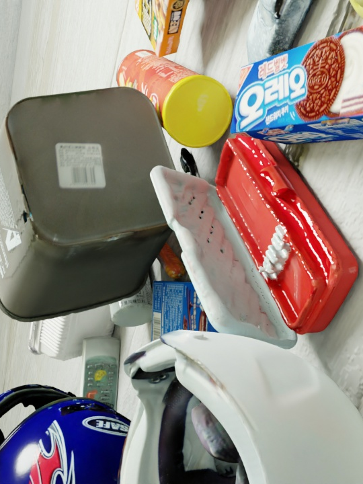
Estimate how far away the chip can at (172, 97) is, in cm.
69.4
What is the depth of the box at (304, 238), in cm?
49.1
